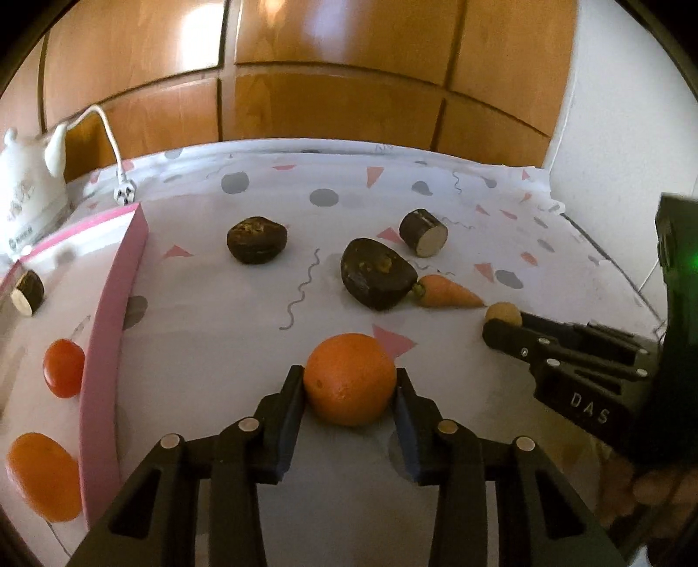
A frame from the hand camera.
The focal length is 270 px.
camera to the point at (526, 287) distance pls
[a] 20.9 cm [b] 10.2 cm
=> [a] 20.9 cm
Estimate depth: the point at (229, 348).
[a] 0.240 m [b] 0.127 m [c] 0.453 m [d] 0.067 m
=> [b] 0.127 m
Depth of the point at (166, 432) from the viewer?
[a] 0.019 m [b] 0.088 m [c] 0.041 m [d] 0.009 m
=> [b] 0.088 m
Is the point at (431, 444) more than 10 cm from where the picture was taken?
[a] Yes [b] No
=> [b] No
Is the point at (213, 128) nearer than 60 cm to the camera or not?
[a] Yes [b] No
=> [a] Yes
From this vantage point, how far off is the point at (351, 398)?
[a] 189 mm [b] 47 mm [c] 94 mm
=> [c] 94 mm
